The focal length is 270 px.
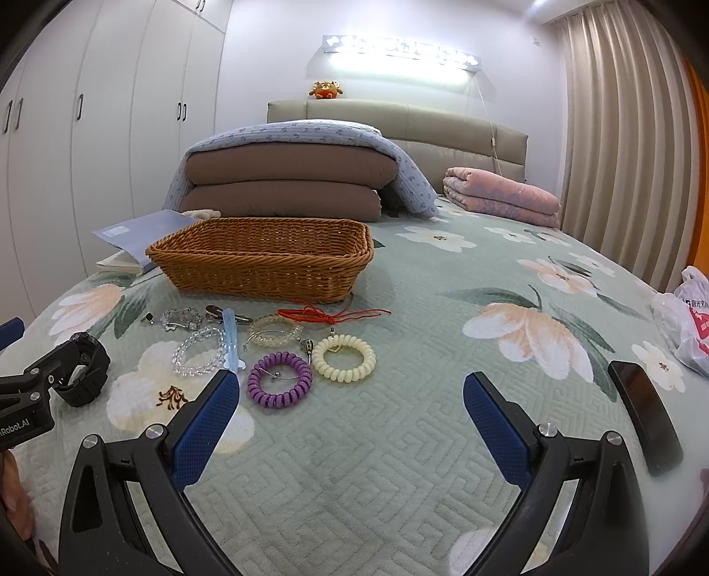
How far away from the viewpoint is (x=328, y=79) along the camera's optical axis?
1.52 metres

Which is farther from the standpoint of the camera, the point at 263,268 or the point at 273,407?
the point at 263,268

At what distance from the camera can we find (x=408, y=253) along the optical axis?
1.646 ft

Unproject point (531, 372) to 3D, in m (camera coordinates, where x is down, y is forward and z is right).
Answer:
(0.076, 0.218, 0.175)

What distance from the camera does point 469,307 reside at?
32.7cm

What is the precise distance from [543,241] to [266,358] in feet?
3.32

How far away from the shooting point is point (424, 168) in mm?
1608

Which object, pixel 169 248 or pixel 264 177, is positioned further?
pixel 264 177

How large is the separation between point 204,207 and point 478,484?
85.1 centimetres

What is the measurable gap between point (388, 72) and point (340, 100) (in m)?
0.47

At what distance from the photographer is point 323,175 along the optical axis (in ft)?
2.31

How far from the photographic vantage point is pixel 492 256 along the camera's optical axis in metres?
0.54

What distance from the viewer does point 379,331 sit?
27.3 cm

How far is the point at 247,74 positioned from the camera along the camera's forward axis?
1.48m

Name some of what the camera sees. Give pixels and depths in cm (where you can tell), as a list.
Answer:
- plastic bag [685, 319]
- watch [87, 377]
- purple coil band [280, 386]
- pink blanket [501, 197]: 116.4 cm
- dark phone [643, 417]

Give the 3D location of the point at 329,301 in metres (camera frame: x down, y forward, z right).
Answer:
(0.007, 0.310, -0.027)

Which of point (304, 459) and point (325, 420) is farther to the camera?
point (325, 420)

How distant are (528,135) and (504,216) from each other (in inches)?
45.97
